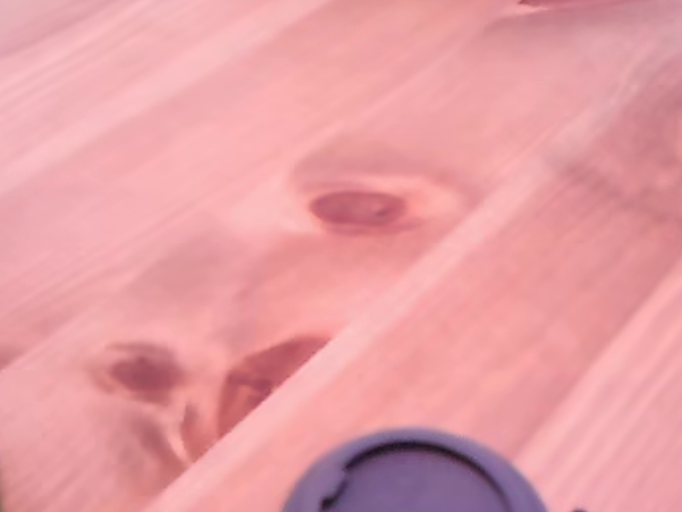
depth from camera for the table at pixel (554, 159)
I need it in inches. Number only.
9.1
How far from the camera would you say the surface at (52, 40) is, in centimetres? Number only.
27.4
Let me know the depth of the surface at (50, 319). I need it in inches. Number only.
7.5
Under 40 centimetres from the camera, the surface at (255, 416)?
Yes
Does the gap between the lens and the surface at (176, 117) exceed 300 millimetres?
No
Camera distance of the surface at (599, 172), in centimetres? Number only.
22.7
